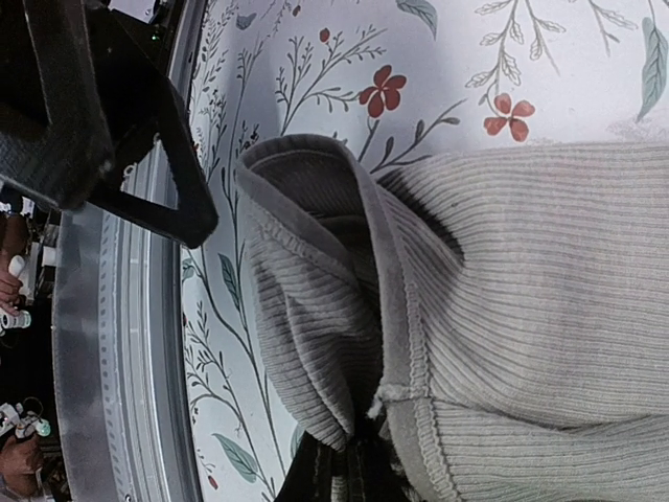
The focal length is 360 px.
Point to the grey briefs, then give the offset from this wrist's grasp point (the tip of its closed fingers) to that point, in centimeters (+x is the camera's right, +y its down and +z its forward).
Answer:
[502, 282], offset (3.6, -4.5, -1.9)

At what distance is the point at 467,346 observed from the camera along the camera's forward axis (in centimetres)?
7.3

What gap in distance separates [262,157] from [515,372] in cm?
8.4

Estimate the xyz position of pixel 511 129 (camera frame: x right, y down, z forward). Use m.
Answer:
(0.048, -0.032, 0.085)

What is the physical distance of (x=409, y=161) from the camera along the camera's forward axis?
0.104 metres

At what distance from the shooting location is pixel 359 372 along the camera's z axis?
0.085 m

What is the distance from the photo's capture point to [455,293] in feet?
0.259

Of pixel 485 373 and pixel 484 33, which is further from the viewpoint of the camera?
pixel 484 33

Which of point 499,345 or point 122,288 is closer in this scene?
point 499,345

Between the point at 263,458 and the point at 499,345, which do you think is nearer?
the point at 499,345

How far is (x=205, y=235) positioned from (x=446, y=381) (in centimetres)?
9.2

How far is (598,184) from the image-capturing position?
2.65 inches

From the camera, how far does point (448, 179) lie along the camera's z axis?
85 mm

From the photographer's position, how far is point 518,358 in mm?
68

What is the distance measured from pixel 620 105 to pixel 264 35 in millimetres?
172

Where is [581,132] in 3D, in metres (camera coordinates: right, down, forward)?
(0.063, -0.030, 0.073)

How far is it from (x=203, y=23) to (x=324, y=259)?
0.260m

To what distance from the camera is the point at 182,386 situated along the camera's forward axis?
0.668 feet
